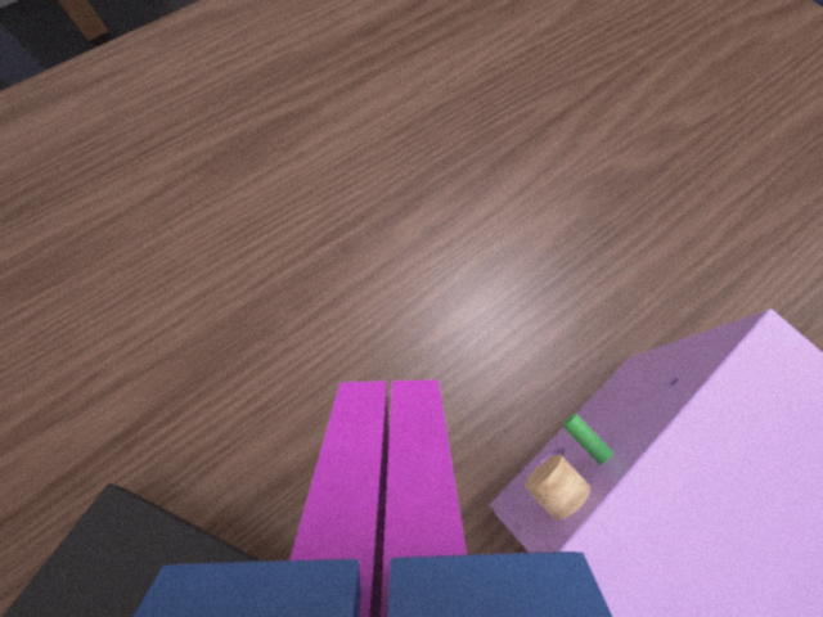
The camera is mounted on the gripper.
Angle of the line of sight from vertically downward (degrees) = 17
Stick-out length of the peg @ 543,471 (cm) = 1.2
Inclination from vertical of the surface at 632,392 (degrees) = 0
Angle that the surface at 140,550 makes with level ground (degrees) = 15
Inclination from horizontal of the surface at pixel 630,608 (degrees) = 0
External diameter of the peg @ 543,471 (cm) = 1.5
